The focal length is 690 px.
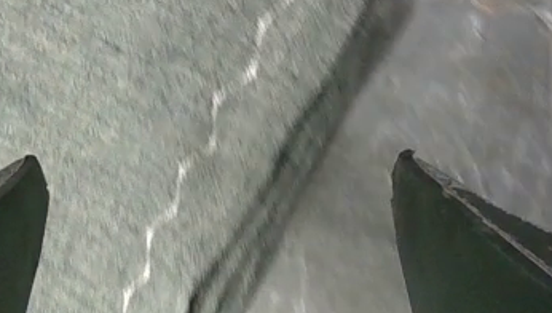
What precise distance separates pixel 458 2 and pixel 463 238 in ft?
0.257

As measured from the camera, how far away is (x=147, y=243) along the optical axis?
0.673ft

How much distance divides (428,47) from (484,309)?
85 mm

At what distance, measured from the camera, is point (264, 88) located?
185 millimetres

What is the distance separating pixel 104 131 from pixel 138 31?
0.106ft

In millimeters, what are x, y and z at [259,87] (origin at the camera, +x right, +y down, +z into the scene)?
(-5, -19, 185)

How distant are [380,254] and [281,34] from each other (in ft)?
0.205

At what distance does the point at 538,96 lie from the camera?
0.540 feet

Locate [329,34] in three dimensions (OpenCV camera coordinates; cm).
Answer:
(1.3, -3.1, 17.3)

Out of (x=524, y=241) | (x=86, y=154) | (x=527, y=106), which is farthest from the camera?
(x=86, y=154)

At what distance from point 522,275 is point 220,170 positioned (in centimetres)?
11.5

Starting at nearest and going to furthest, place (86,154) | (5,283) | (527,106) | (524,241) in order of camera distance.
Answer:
1. (524,241)
2. (5,283)
3. (527,106)
4. (86,154)

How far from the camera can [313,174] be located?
0.610 ft

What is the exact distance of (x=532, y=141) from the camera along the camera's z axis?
16.7 cm

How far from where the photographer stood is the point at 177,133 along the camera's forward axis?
0.197m

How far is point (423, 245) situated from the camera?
12.9 centimetres

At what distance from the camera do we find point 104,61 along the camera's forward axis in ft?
0.662

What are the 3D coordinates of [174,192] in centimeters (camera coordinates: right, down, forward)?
(-2.9, 1.0, 19.9)

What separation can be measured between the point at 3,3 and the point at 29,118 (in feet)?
0.123

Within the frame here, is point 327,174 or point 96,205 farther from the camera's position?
point 96,205

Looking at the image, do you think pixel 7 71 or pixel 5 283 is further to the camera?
pixel 7 71

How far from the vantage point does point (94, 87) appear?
204 millimetres
